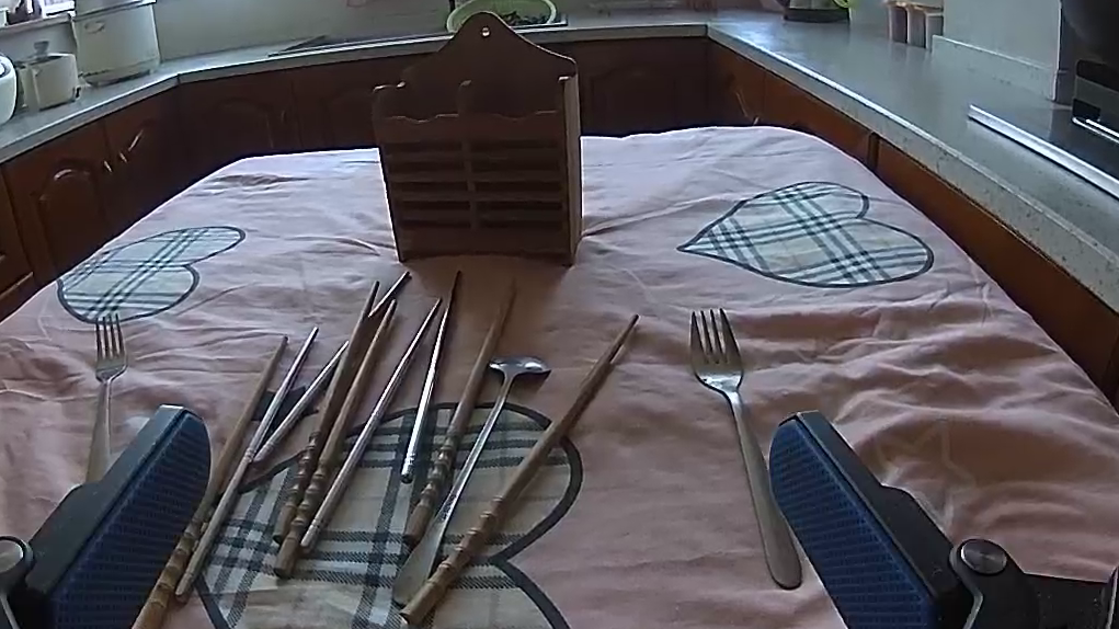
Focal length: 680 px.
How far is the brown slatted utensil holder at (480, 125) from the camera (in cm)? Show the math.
Real size: about 14.3 cm
Edges: (376, 139), (579, 139)
Size in the image = 579 - 376 = 203 px
Depth = focal length * real size / size in the image = 680 * 14.3 / 203 = 47.9 cm
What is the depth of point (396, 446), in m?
0.303
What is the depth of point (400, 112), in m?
0.495
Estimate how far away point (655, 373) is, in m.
0.334
